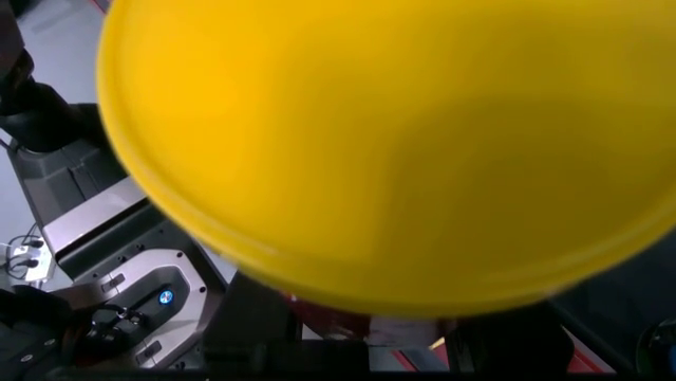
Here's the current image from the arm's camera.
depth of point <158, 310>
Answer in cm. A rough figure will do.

about 42 cm

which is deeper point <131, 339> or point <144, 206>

point <144, 206>

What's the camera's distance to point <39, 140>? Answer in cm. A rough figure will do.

about 49 cm

